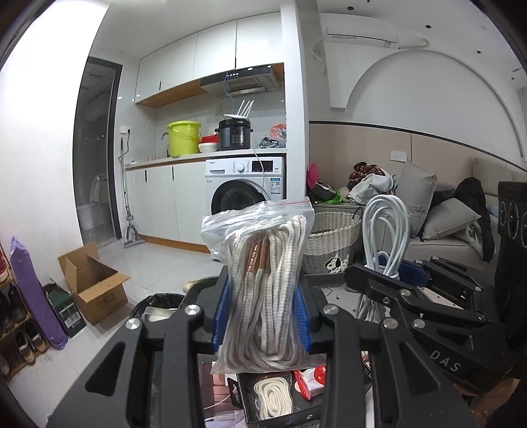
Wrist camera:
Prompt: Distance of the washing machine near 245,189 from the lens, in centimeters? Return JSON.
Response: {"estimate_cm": 134.1}

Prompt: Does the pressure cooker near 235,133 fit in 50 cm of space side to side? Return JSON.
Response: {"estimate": true}

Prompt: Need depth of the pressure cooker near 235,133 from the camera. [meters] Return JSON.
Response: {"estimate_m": 1.431}

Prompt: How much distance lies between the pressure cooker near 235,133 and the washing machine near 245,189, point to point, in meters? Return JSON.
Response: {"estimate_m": 0.469}

